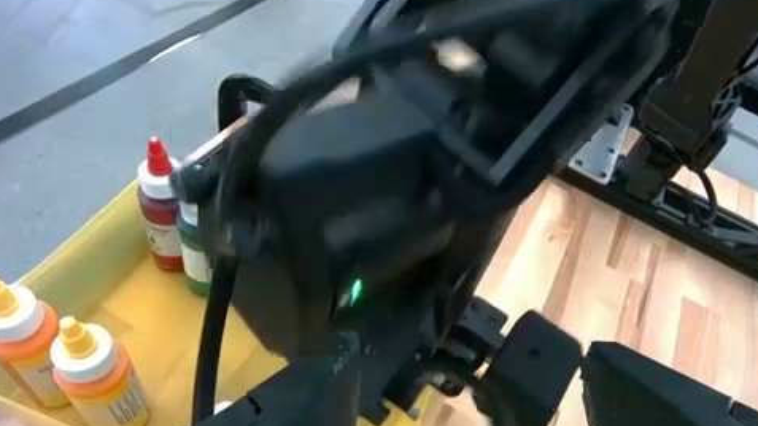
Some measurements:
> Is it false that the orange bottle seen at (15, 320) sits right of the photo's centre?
Yes.
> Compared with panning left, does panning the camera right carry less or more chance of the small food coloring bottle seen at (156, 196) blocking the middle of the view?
Less.
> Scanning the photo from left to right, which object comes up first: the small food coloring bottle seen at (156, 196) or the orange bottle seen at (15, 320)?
The orange bottle.
